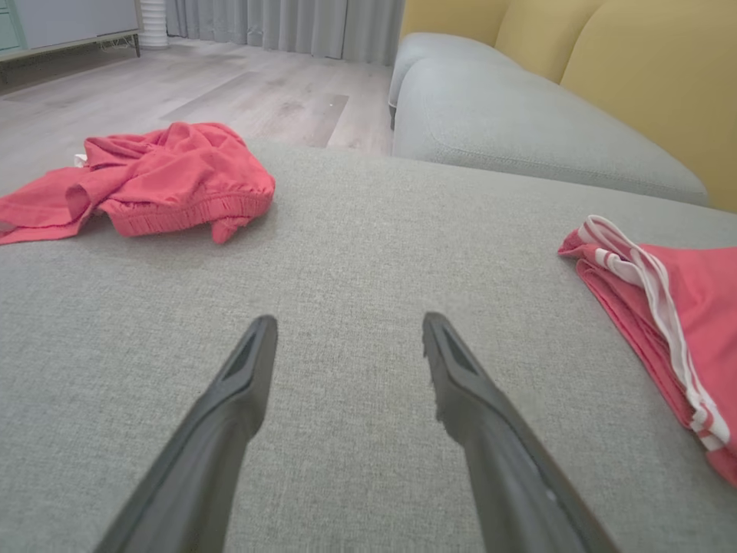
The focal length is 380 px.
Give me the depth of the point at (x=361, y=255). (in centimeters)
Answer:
28.0 centimeters
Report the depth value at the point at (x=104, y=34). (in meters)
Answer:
2.219 meters
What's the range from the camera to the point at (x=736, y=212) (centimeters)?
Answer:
70.8 centimeters
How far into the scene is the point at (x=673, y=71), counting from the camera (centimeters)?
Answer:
94.4 centimeters
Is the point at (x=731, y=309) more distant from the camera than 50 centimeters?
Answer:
nope
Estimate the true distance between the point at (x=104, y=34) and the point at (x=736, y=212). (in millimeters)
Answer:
3090 millimeters
